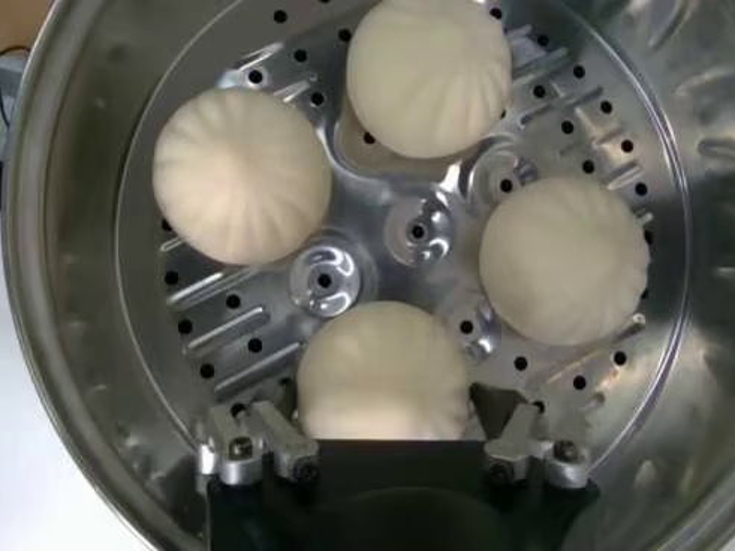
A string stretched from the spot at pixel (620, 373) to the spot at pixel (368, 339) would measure 12 cm.
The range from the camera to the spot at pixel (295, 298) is 23 cm.
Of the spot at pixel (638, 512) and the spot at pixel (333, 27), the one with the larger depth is the spot at pixel (333, 27).
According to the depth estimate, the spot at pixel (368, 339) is 23 cm from the camera.
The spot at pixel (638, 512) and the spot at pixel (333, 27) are 25 cm apart.
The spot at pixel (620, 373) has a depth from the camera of 24 cm.
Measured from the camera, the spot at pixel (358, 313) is 23 cm away.
